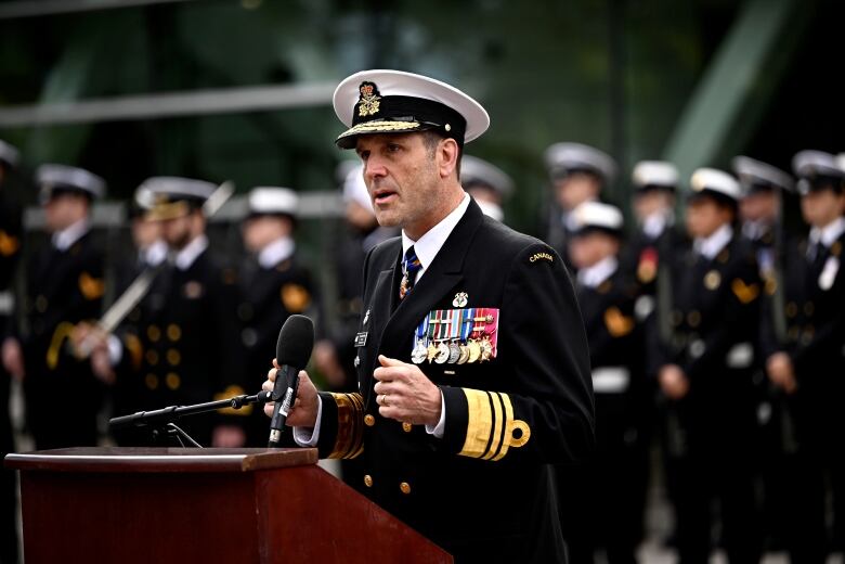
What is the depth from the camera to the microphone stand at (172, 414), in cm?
641.0
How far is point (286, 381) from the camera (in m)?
6.277
